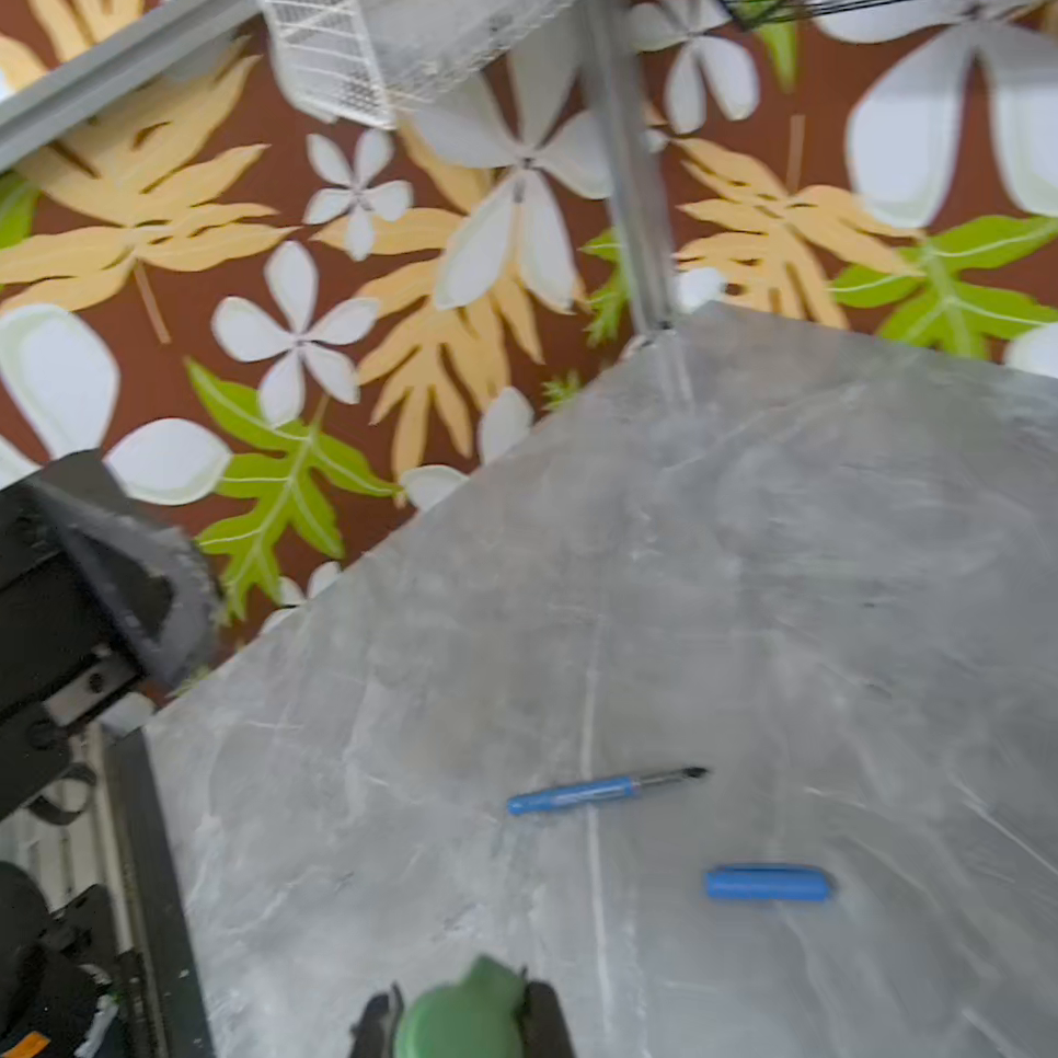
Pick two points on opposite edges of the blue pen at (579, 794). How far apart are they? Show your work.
True size ≈ 12.1 cm
Opposite edges: (507, 806), (708, 773)
Size in pixels = √((708 − 507)² + (806 − 773)²) = 204 px
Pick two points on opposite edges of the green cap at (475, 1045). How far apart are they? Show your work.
True size ≈ 1.3 cm
Opposite edges: (394, 1045), (521, 1045)
Size in pixels = 521 − 394 = 127 px
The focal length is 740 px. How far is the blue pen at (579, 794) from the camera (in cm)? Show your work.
Distance from the camera = focal length × true size / size in pixels = 740 × 12.1 / 204 = 43.9 cm
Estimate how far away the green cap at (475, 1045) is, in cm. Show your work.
Distance from the camera = focal length × true size / size in pixels = 740 × 1.3 / 127 = 7.6 cm
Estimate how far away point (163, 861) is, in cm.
56.8
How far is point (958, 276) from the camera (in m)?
0.540
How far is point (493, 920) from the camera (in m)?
0.428
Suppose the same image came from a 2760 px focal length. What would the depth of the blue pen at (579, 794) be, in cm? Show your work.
Distance from the camera = focal length × true size / size in pixels = 2760 × 12.1 / 204 = 163.7 cm
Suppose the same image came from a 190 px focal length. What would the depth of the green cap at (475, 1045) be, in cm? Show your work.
Distance from the camera = focal length × true size / size in pixels = 190 × 1.3 / 127 = 1.9 cm
